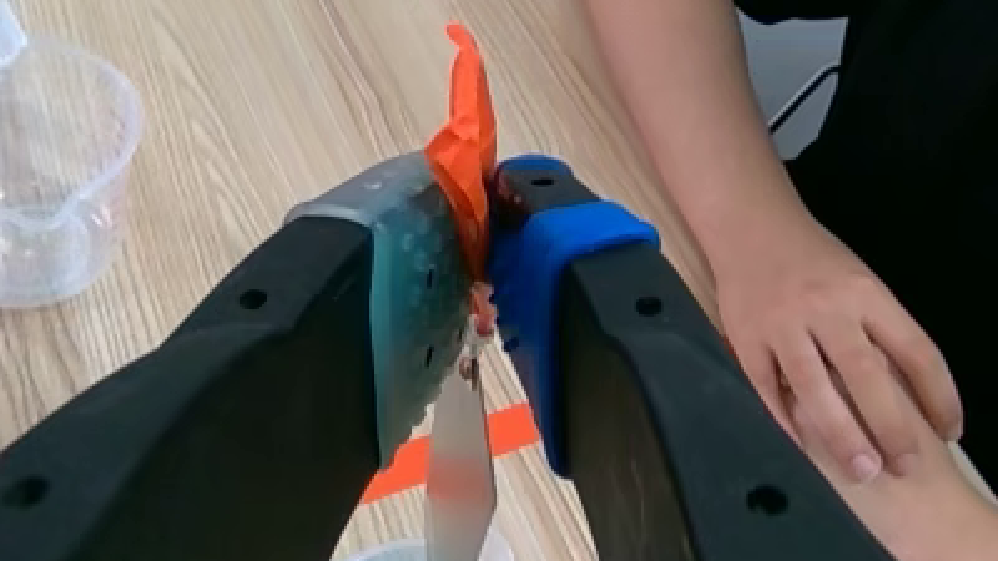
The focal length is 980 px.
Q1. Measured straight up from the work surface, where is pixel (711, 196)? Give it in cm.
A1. 3.6 cm

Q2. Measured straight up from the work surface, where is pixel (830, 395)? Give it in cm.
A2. 6.7 cm

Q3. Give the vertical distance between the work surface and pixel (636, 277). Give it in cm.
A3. 33.4 cm

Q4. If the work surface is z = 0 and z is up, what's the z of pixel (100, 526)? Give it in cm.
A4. 34.1 cm

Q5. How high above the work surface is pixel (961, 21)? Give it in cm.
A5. 13.5 cm

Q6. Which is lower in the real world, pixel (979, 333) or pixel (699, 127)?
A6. pixel (979, 333)

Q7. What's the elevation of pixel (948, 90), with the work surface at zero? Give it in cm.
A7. 10.4 cm

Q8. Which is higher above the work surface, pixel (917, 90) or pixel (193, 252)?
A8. pixel (917, 90)

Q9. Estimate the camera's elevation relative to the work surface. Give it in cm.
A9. 40.8 cm

